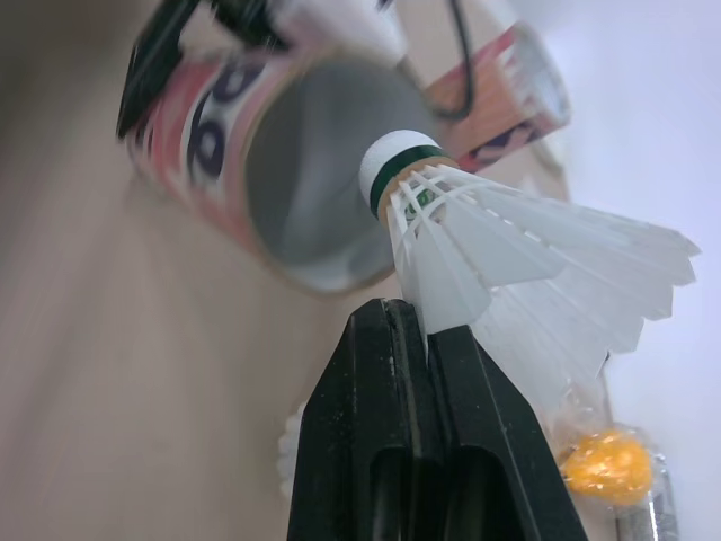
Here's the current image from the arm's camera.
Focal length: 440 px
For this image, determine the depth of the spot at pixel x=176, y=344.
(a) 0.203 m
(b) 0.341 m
a

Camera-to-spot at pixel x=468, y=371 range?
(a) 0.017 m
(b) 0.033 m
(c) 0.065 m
c

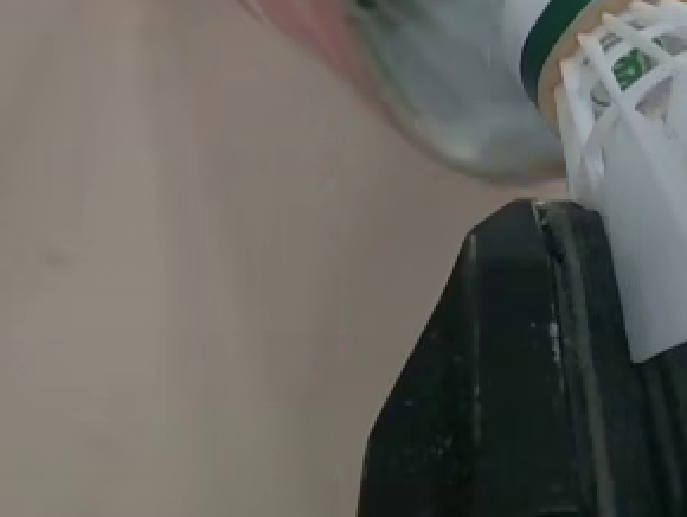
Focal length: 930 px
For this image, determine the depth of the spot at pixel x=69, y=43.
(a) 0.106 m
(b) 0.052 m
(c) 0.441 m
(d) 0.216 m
d

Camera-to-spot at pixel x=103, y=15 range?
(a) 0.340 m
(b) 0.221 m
b

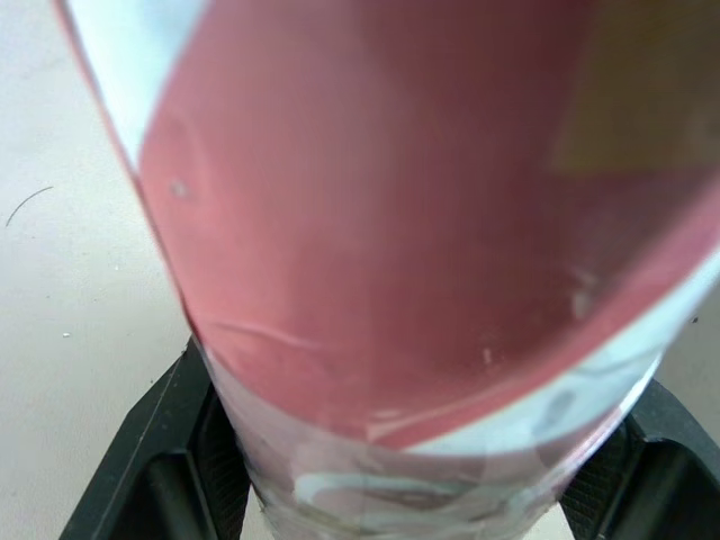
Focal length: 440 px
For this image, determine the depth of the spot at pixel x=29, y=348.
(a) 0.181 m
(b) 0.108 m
b

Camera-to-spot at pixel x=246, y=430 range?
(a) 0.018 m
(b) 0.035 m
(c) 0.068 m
c

